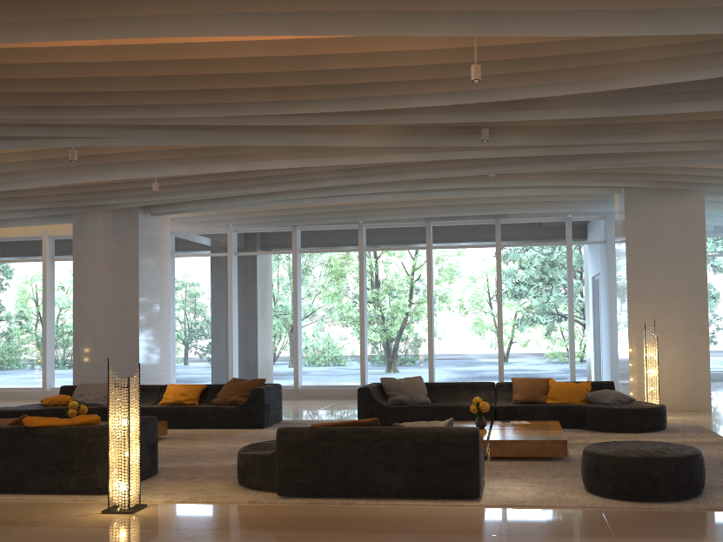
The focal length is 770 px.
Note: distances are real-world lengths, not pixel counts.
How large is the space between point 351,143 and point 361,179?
7.11 feet

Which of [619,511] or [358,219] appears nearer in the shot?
[619,511]

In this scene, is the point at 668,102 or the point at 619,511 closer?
the point at 619,511

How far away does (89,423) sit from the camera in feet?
22.5

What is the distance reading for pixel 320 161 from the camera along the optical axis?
1008 centimetres

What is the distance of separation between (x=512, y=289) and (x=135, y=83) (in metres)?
9.49

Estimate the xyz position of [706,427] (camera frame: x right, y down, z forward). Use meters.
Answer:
(4.58, 2.07, 9.91)

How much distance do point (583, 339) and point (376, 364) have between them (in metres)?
4.15

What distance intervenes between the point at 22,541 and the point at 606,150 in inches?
294

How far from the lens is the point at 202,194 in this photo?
12259 mm

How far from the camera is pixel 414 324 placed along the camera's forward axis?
15.5 metres

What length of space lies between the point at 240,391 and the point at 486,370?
224 inches

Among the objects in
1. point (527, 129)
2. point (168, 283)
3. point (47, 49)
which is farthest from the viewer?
point (168, 283)

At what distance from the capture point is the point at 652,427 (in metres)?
9.47

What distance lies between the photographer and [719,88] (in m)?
7.39

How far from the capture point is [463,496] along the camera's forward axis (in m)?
6.00

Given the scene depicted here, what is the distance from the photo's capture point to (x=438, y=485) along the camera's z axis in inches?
237

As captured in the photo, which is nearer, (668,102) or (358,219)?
(668,102)

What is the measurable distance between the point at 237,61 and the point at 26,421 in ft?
12.1

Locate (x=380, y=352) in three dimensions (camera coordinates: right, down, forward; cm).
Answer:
(39, 166, 1560)

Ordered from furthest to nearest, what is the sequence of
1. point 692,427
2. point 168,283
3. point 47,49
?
point 168,283
point 692,427
point 47,49

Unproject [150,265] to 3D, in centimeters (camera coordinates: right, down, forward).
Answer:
(-383, -9, 1429)

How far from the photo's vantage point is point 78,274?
1409 centimetres
